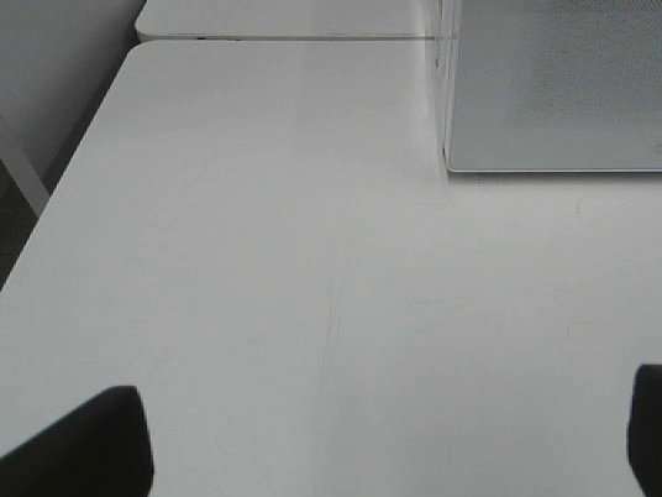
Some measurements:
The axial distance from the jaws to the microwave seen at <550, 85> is 379 millimetres.
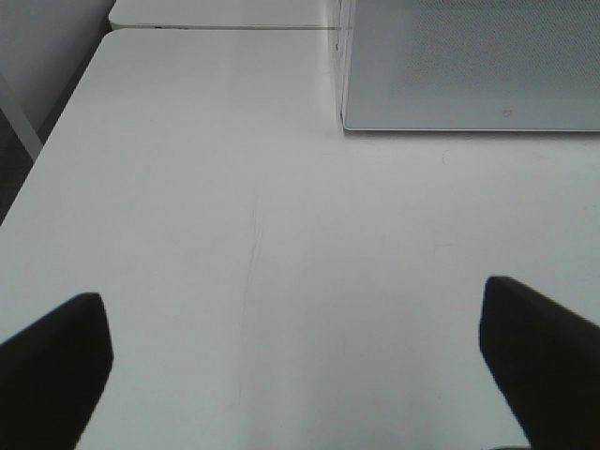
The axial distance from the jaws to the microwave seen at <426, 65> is 377 millimetres.
